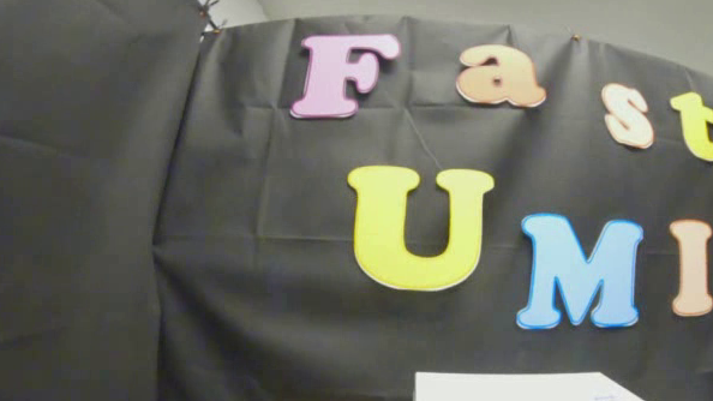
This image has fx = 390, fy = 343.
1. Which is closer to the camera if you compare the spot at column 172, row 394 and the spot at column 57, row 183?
The spot at column 57, row 183.
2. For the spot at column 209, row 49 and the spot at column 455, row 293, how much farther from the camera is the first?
25.7cm.
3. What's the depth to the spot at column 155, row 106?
92.0cm.
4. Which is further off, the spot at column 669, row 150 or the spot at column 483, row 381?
The spot at column 669, row 150.
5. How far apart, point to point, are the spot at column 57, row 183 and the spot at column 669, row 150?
162.2cm.
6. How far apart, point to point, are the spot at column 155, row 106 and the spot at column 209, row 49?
33.0cm.
